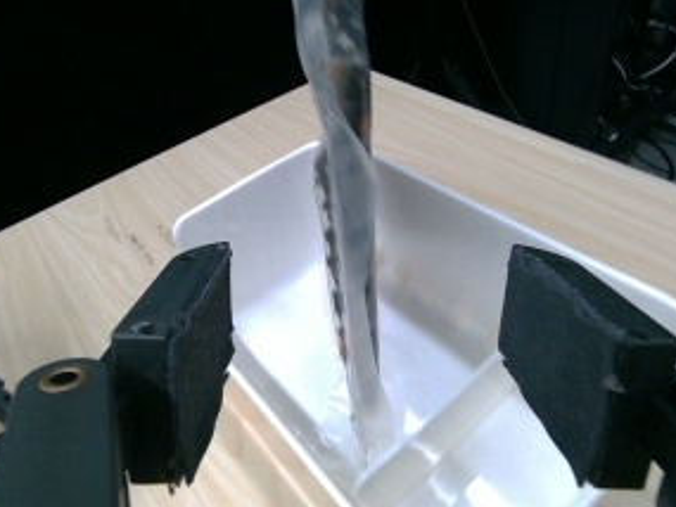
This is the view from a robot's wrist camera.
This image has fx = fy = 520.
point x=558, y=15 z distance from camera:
118.3 cm.
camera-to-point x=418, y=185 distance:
29.1 cm.
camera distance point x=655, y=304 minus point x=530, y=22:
-102.9 cm.
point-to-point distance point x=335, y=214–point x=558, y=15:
126.4 cm.
